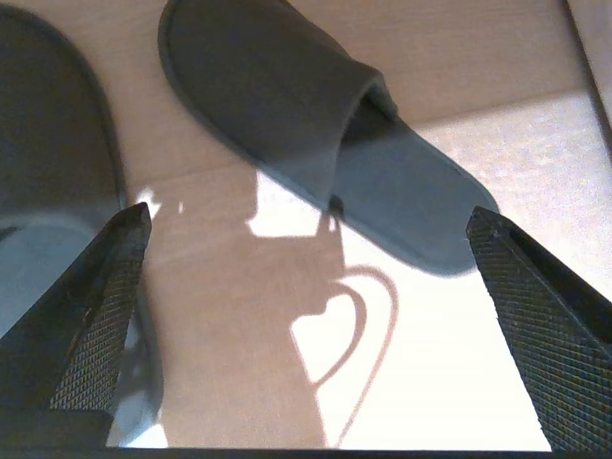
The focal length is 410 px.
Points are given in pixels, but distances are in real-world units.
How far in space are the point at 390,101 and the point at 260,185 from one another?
100 millimetres

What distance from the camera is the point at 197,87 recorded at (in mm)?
242

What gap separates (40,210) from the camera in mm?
203

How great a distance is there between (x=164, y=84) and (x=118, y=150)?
0.049m

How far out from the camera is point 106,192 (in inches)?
8.76

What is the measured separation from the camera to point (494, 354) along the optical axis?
0.900 ft

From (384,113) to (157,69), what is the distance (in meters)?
0.145

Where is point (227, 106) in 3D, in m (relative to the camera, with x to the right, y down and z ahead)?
(-0.047, -0.073, 0.242)

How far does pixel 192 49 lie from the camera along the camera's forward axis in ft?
0.790

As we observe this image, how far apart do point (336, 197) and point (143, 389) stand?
0.517 ft

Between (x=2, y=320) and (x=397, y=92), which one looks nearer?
(x=2, y=320)

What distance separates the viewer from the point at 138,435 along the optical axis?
0.701ft

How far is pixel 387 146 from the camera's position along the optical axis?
27.0cm

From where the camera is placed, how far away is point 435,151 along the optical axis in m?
0.276

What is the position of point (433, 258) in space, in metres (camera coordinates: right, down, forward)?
(0.080, 0.019, 0.267)

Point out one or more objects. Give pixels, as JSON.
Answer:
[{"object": "slippers", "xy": [317, 127]}, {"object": "pale floor", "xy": [229, 331]}]

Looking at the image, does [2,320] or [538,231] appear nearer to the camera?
[2,320]
